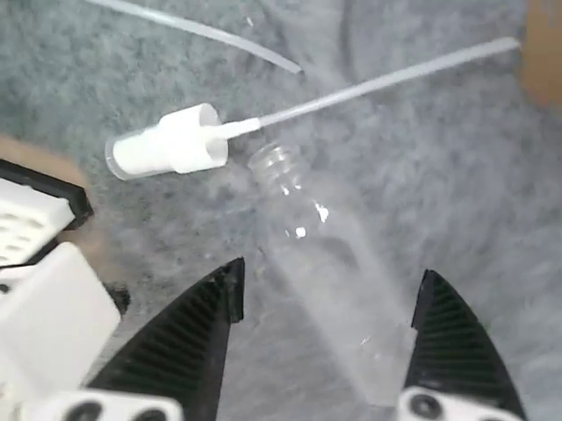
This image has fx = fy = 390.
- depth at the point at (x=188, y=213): 18.0 cm.
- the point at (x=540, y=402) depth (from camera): 20.7 cm.
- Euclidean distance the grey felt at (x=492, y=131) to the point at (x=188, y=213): 13.2 cm.
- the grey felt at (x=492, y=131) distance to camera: 15.6 cm.
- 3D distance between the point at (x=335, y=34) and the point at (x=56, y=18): 10.4 cm.
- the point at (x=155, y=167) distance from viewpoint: 16.1 cm.
